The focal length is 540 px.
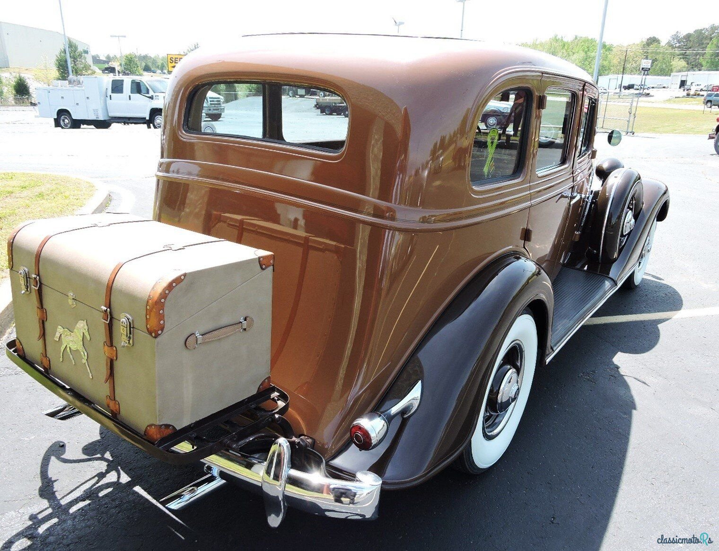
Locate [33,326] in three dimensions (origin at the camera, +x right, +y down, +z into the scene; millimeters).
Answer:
(-1316, 206, 2197)

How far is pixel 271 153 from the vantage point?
2.38 m

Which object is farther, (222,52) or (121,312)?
(222,52)

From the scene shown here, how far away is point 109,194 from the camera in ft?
25.5

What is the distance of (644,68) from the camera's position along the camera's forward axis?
20.5m

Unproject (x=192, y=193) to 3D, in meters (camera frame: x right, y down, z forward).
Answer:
(-0.81, -0.40, 2.63)

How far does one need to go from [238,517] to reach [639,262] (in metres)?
4.20

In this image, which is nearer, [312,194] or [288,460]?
[288,460]

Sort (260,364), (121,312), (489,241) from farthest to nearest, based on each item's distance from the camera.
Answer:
(489,241)
(260,364)
(121,312)

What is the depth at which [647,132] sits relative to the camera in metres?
21.9

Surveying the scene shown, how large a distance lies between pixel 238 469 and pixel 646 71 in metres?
23.8

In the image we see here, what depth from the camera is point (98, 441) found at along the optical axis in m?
2.80

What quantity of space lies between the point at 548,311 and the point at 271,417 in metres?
1.53

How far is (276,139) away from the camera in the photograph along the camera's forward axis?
2.83 metres

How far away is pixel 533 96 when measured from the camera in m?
2.79

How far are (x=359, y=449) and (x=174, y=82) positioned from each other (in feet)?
6.72

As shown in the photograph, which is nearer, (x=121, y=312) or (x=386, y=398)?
(x=121, y=312)

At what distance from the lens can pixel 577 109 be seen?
11.8 feet

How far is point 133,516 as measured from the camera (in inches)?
91.4

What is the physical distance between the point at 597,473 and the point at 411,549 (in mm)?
1080

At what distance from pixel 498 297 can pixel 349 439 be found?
0.88 meters

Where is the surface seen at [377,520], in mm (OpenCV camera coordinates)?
(77, 1064, 2361)

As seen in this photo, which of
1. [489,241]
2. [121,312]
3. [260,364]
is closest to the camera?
[121,312]
